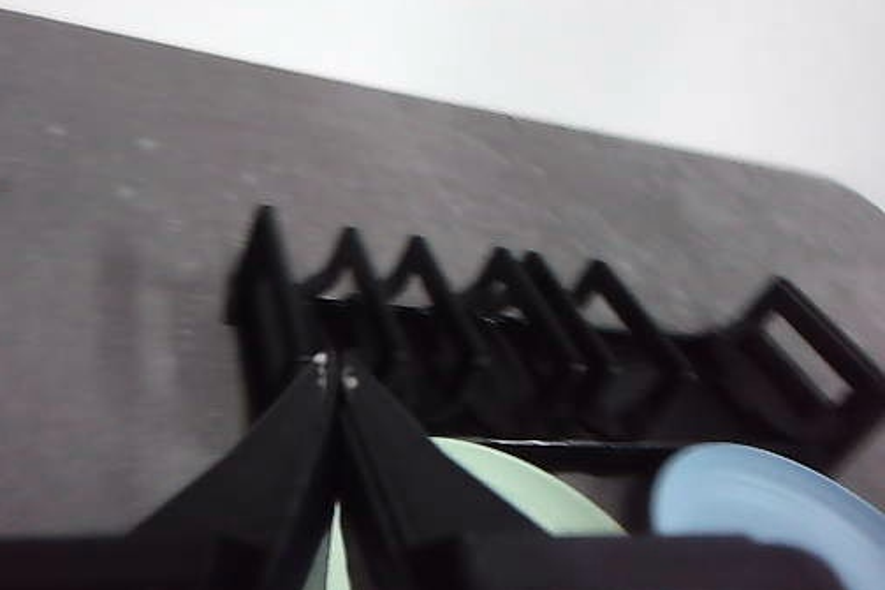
Prompt: What's the horizontal offset of the green plate at (x=530, y=490) from the tool tip in this view?
1) 9.9 centimetres to the right 2) 9.9 centimetres to the left
Response: 1

Prompt: Please report the left/right offset of the plate rack at (x=533, y=344) from the gripper.
1) 12.2 centimetres to the left 2) 12.2 centimetres to the right
Response: 2

Prompt: What is the projected distance from the fingertips to the green plate at (x=530, y=490) along the approach direction?
1) 45.1 centimetres 2) 23.3 centimetres
Response: 2

Prompt: Measured only along the gripper's pointing direction, how far away from the fingertips is the plate rack at (x=533, y=344)?
1) 62.8 centimetres 2) 33.2 centimetres
Response: 2

